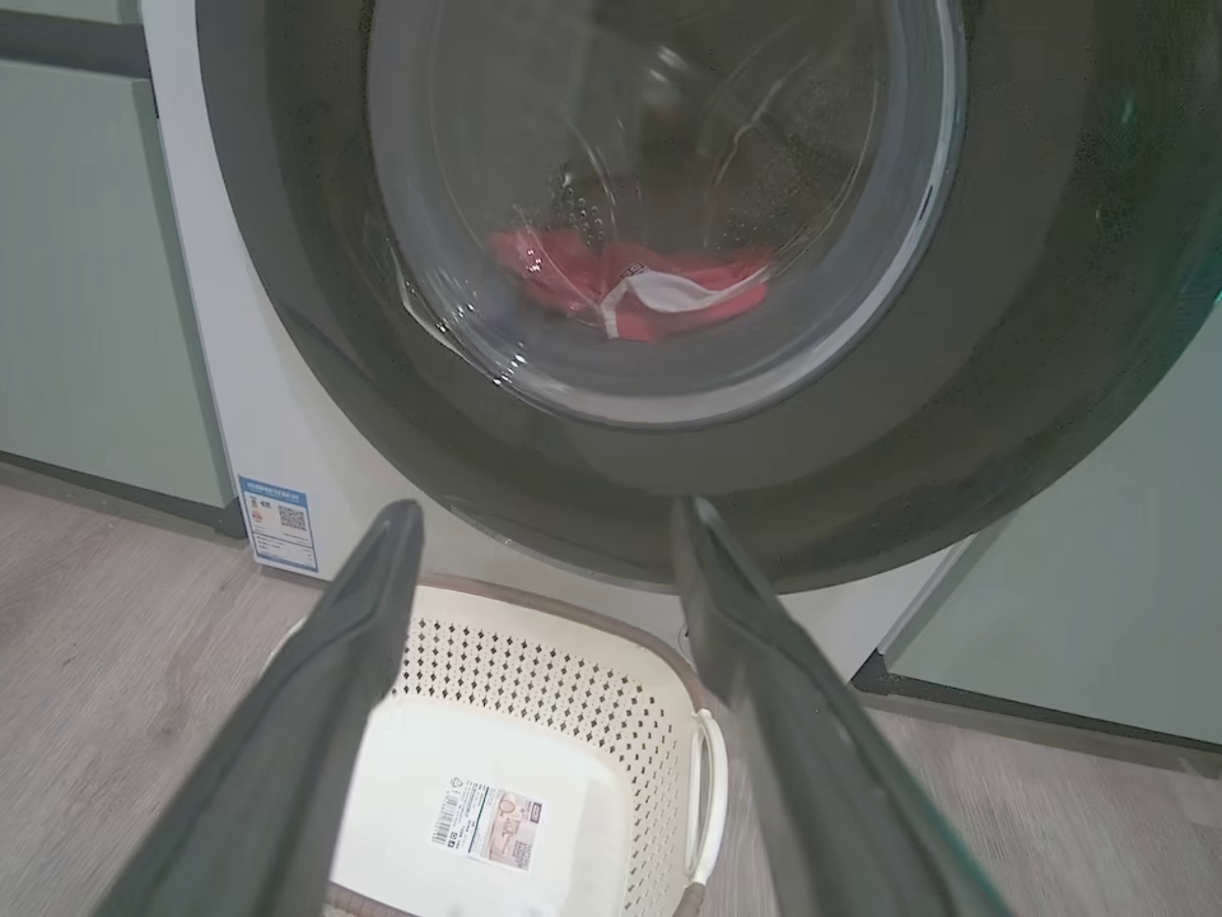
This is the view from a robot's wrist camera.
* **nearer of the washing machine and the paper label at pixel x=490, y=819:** the washing machine
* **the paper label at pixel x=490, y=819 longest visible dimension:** 0.084 metres
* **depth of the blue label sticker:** 0.611 metres
